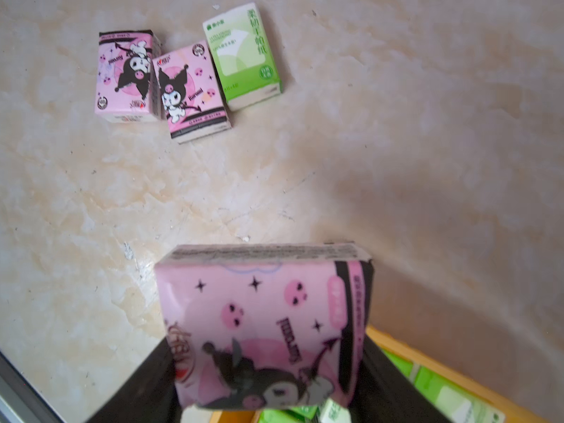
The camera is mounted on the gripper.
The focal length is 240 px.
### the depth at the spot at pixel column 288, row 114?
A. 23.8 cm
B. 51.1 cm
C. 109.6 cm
A.

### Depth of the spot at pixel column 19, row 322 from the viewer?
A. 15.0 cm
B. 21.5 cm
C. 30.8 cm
B.

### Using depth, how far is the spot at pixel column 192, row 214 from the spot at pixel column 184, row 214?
0.8 cm

